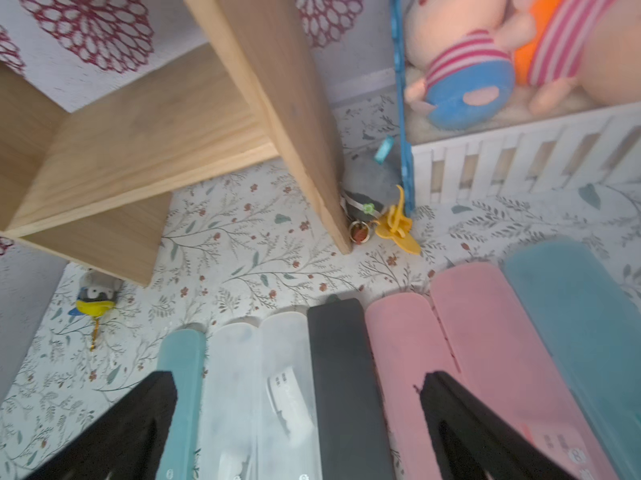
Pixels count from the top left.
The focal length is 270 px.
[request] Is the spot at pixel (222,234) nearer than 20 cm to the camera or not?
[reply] no
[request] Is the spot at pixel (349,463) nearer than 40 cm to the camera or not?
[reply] yes
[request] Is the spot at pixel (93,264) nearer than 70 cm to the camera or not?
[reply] yes
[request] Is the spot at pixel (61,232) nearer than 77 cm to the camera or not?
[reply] yes
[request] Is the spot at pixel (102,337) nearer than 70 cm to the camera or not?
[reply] yes
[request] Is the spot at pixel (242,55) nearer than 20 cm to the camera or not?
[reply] yes
